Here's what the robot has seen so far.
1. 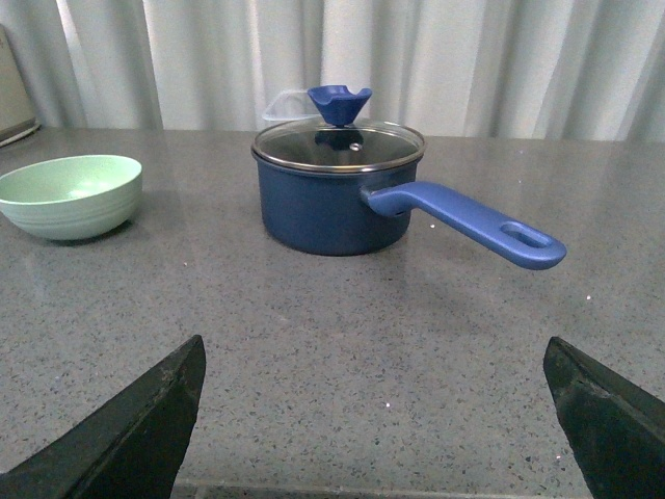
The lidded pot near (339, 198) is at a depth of 36 centimetres.
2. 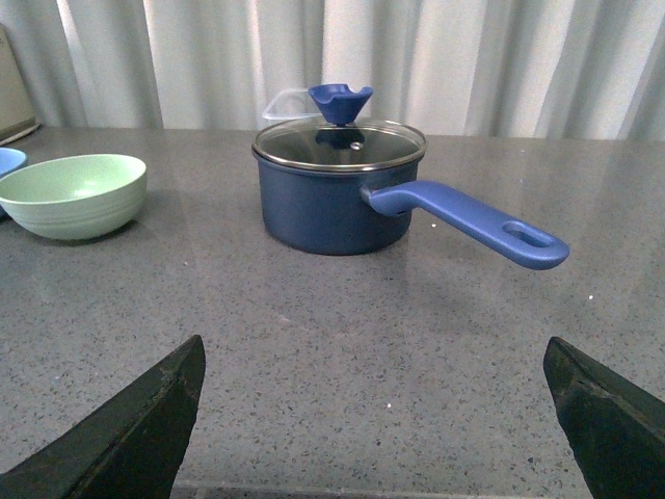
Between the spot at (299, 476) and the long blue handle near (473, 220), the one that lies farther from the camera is the long blue handle near (473, 220).
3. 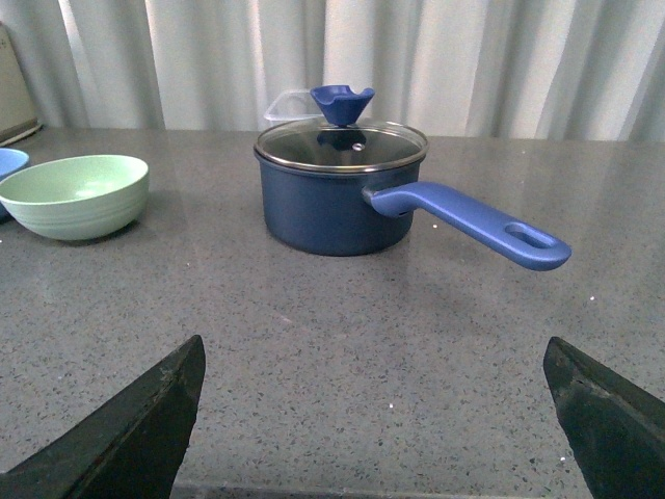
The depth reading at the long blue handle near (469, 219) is 25 centimetres.
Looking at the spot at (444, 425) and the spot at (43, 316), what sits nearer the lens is the spot at (444, 425).
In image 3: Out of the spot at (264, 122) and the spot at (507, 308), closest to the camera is the spot at (507, 308).
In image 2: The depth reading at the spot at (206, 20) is 71 centimetres.
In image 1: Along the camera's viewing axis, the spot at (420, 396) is 26 centimetres out.
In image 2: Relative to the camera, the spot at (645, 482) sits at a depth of 7 centimetres.
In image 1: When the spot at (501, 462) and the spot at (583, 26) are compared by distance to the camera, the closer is the spot at (501, 462).
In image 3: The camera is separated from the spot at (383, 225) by 38 centimetres.
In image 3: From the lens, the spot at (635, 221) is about 47 centimetres away.
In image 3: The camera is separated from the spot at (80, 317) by 32 centimetres.
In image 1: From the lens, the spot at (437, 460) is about 22 centimetres away.
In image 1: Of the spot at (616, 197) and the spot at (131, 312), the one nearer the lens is the spot at (131, 312).
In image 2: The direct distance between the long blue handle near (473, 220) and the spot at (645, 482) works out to 19 centimetres.
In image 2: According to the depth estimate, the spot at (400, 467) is 22 centimetres from the camera.
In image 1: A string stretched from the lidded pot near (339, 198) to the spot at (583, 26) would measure 63 centimetres.
